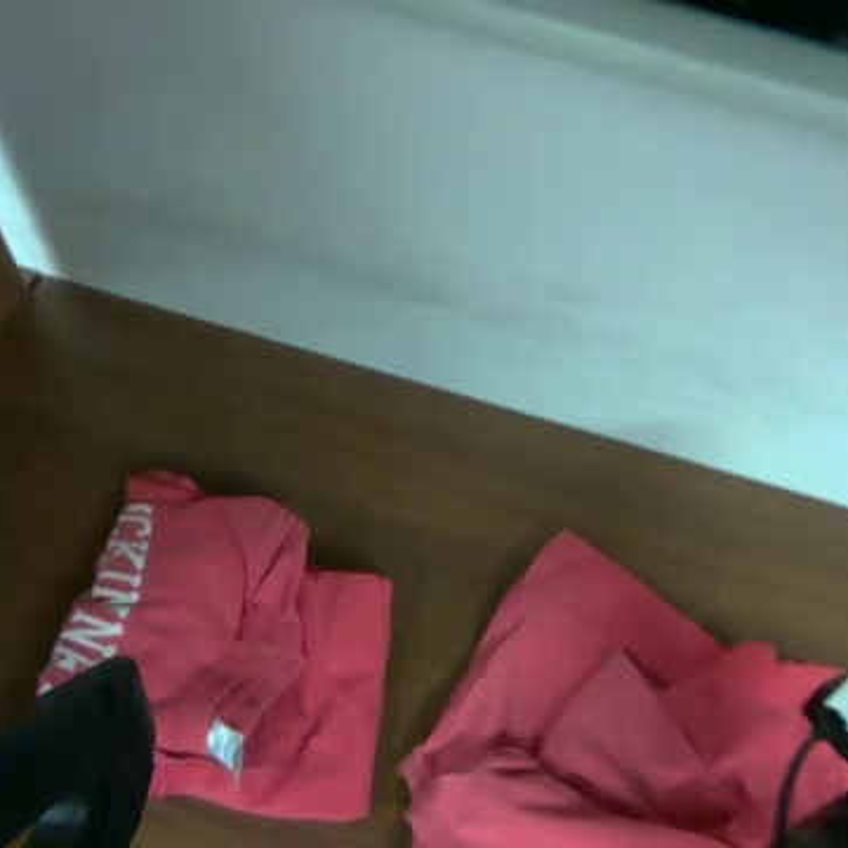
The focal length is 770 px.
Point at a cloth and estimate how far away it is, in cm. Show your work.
Pixel: (250, 632)
Opposite edges: (68, 617), (381, 674)
Span in the image = √((381 - 68)² + (674 - 617)²) = 318 px
Real span ≈ 22.1 cm
Distance = focal length · real span / span in the image = 770 · 22.1 / 318 = 53.5 cm
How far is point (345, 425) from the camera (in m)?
0.728
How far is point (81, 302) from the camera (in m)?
0.762
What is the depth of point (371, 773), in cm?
53.9
